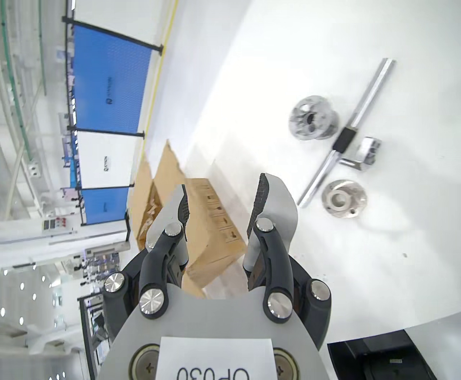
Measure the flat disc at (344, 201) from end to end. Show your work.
True size ~ 5.5 cm
Endpoints: (344, 179), (344, 217)
Size in the image = 217 - 179 = 38 px
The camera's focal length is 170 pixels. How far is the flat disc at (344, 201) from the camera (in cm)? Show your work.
Depth = focal length * true size / size in the image = 170 * 5.5 / 38 = 24.6 cm
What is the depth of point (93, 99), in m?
2.397
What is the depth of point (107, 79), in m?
2.301
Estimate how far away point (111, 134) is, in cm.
292.1
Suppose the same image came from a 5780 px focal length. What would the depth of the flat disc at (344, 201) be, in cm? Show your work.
Depth = focal length * true size / size in the image = 5780 * 5.5 / 38 = 836.6 cm
